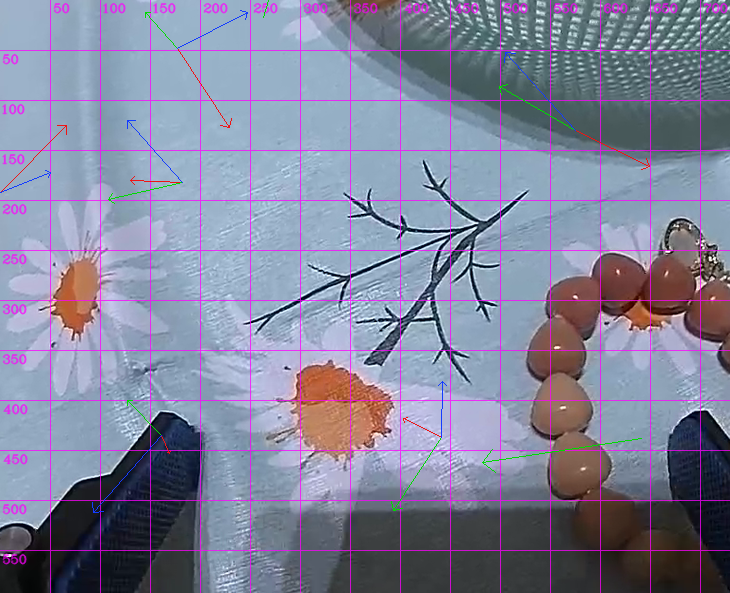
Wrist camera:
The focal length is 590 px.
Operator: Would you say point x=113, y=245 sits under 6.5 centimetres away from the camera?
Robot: Nope.
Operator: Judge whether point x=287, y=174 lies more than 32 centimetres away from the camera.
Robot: Nope.
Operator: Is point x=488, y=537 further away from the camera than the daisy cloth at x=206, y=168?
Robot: Nope.
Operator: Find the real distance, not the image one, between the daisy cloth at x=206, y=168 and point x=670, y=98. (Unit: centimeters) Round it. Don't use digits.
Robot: Thirteen centimetres.
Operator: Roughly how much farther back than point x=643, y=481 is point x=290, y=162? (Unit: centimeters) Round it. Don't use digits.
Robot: Four centimetres.
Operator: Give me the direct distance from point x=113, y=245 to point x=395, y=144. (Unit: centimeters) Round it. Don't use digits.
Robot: Eight centimetres.
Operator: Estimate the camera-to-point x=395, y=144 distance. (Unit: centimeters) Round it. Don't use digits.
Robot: Fifteen centimetres.
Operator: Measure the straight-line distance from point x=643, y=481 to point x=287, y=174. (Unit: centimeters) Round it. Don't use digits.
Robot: Eleven centimetres.
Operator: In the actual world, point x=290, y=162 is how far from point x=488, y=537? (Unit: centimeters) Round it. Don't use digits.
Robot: Ten centimetres.
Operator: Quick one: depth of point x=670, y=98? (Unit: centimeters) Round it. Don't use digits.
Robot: Fifteen centimetres.
